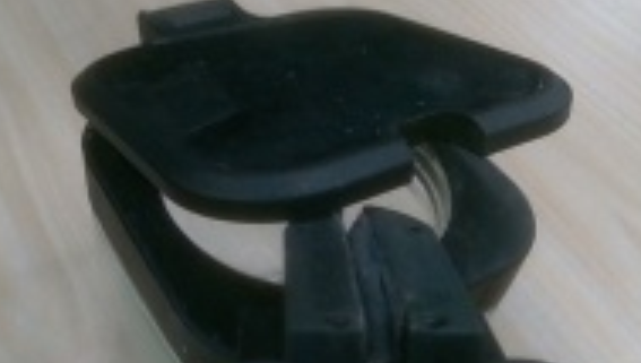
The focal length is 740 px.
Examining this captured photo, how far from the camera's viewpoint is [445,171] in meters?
0.137

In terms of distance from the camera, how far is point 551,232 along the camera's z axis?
0.260 metres

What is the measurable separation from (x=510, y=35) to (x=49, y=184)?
0.714 feet

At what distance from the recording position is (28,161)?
0.817ft

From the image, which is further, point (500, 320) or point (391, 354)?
point (500, 320)

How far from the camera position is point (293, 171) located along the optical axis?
125 mm

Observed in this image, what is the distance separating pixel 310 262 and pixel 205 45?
8.7 cm

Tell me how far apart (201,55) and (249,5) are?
0.184 meters

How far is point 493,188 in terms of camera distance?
133 millimetres

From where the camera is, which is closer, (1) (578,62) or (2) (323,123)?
(2) (323,123)

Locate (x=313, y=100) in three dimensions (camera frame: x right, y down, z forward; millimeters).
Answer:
(-2, -16, 150)

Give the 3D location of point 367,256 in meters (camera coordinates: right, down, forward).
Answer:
(0.006, 0.010, 0.094)

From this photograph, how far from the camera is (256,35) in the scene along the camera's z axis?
166 millimetres

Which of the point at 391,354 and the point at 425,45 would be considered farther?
the point at 425,45

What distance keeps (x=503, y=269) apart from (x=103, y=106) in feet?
0.270

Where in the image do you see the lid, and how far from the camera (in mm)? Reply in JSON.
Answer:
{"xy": [313, 106], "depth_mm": 149}

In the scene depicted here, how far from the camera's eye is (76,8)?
31.5 cm

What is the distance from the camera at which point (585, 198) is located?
0.903 feet
